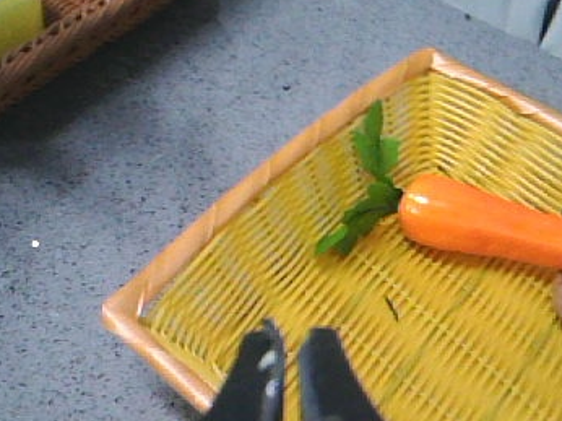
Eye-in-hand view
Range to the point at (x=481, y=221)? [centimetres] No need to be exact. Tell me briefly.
The point at (x=481, y=221) is at a depth of 44 cm.

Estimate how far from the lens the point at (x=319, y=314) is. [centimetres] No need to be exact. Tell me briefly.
The camera is separated from the point at (x=319, y=314) by 43 cm.

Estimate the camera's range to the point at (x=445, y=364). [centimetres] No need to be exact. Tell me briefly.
From where the picture was taken, the point at (x=445, y=364) is about 42 cm away.

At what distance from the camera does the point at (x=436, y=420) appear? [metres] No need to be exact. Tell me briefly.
In camera coordinates, the point at (x=436, y=420) has a depth of 0.40 m.

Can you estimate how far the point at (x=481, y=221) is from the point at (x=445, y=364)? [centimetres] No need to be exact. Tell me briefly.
Taking depth into account, the point at (x=445, y=364) and the point at (x=481, y=221) are 8 cm apart.

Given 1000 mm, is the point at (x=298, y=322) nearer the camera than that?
Yes

